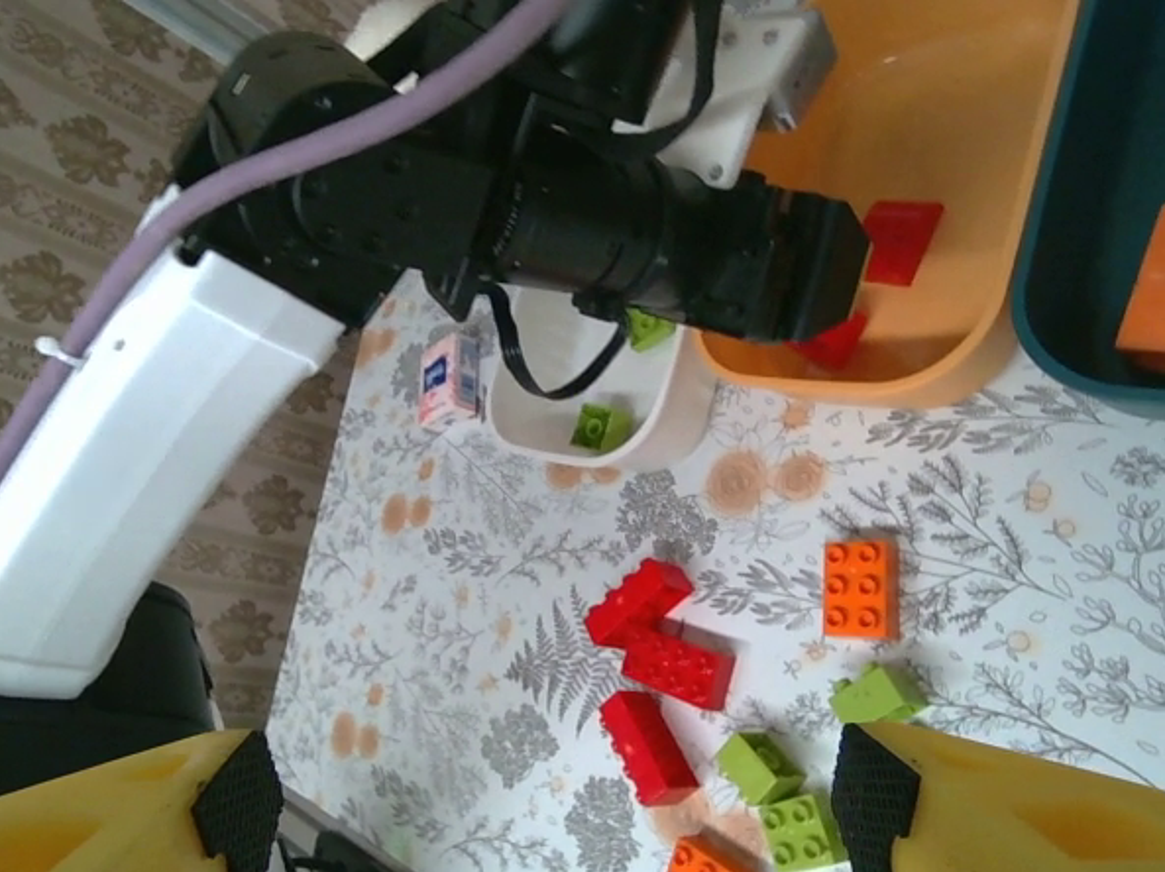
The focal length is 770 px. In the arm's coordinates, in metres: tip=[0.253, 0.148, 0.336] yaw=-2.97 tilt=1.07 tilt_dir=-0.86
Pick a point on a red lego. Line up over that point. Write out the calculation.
Red lego: at (653, 761)
Where the gripper would land: (1103, 781)
Offset right in the image: about -0.202 m
Offset up in the image: about 0.019 m
Image right, in the arm's axes = (cos(yaw), sin(yaw)) = (cos(-2.97), sin(-2.97)) = (-0.985, -0.171)
Image up, in the arm's axes = (-sin(yaw), cos(yaw)) = (0.171, -0.985)
Move = offset right * image right + offset up * image up = -0.202 * (-0.985, -0.171) + 0.019 * (0.171, -0.985) = (0.202, 0.016) m
Target = tip + move = (0.253, 0.148) + (0.202, 0.016) = (0.455, 0.164) m
Distance to move = sqrt(0.202^2 + 0.016^2) = 0.203 m
Lined up to begin with (within 0.02 m)? 0.203 >= 0.02, so no
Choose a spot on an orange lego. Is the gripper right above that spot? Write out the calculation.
Orange lego: at (859, 580)
Where the gripper would land: (1103, 781)
Offset right in the image: about -0.075 m
Offset up in the image: about 0.096 m
Image right, in the arm's axes = (cos(yaw), sin(yaw)) = (cos(-2.97), sin(-2.97)) = (-0.985, -0.171)
Image up, in the arm's axes = (-sin(yaw), cos(yaw)) = (0.171, -0.985)
Move = offset right * image right + offset up * image up = -0.075 * (-0.985, -0.171) + 0.096 * (0.171, -0.985) = (0.090, -0.082) m
Target = tip + move = (0.253, 0.148) + (0.090, -0.082) = (0.343, 0.066) m
Distance to move = sqrt(0.090^2 + (-0.082)^2) = 0.122 m
Lined up (within 0.02 m)? 0.122 >= 0.02, so no
